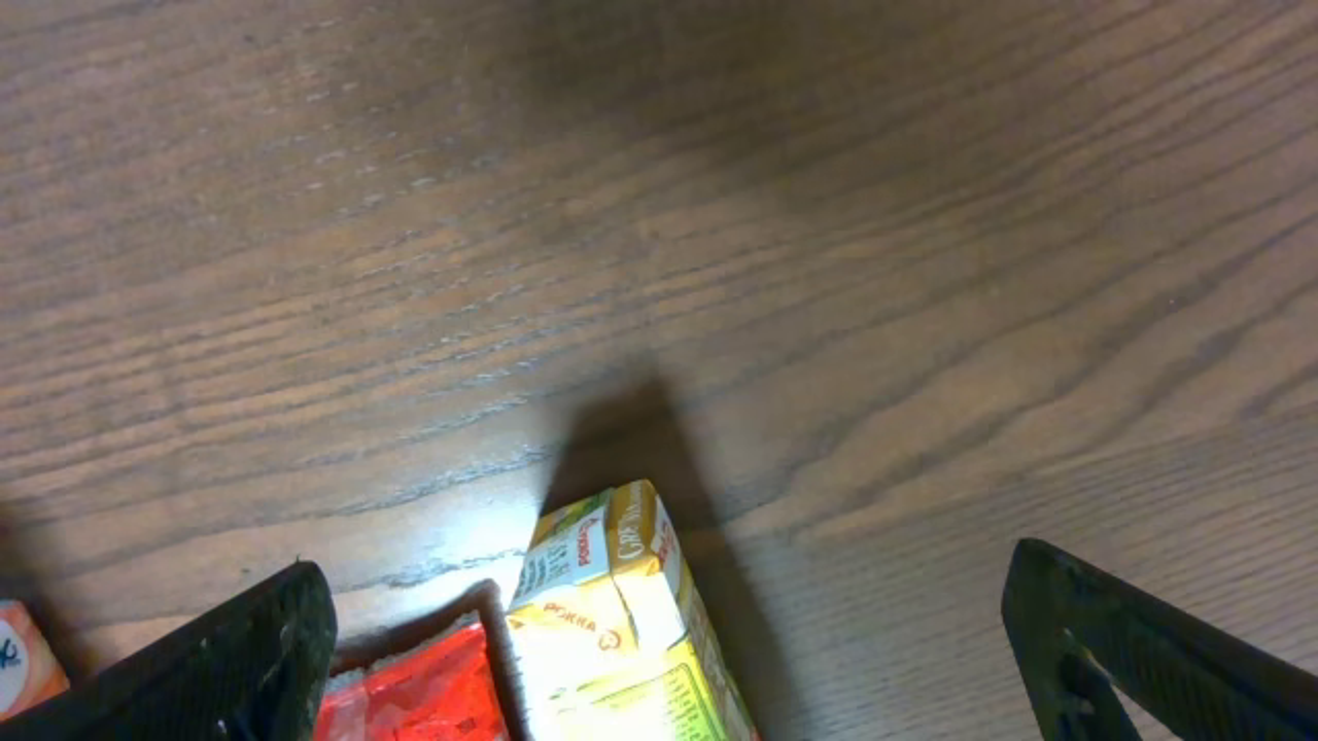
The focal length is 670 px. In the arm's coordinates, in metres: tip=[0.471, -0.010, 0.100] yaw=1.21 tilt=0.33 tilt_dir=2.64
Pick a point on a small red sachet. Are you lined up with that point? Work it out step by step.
Small red sachet: pixel (423, 698)
Going straight down, the gripper lands at: (637, 449)
Offset right in the picture ≈ -0.061 m
Offset up in the picture ≈ -0.068 m
Picture right, in the arm's axes = (cos(yaw), sin(yaw)) = (cos(1.21), sin(1.21)) = (0.353, 0.936)
Picture up, in the arm's axes = (-sin(yaw), cos(yaw)) = (-0.936, 0.353)
Move = offset right × picture right + offset up × picture up = -0.061 × (0.353, 0.936) + (-0.068) × (-0.936, 0.353) = (0.042, -0.081) m
New position = tip + move = (0.471, -0.010) + (0.042, -0.081) = (0.513, -0.091) m
Distance to move = √(0.042² + (-0.081)²) = 0.091 m
Lined up (within 0.02 m)? 0.091 ≥ 0.02, so no
